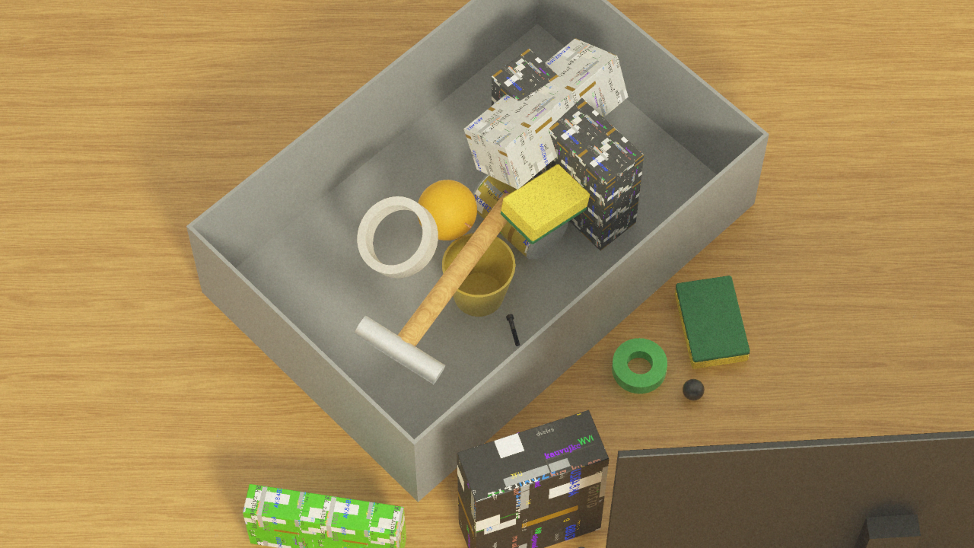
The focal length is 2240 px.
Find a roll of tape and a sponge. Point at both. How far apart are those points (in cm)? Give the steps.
Roll of tape: pixel (370, 227), depth ≈ 276.1 cm
Sponge: pixel (545, 204), depth ≈ 274.8 cm
Offset in the image plane ≈ 21.7 cm
Depth offset = 276.1 − 274.8 = 1.3 cm
Distance = √(offset in the image plane² + depth offset²) = √(21.7² + 1.3²) = 21.7 cm
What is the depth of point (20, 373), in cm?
278.6
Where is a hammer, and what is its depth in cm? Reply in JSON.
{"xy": [432, 304], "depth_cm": 265.5}
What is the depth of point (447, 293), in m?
2.674
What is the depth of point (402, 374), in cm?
278.2
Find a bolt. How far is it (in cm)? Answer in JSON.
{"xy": [513, 329], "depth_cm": 280.5}
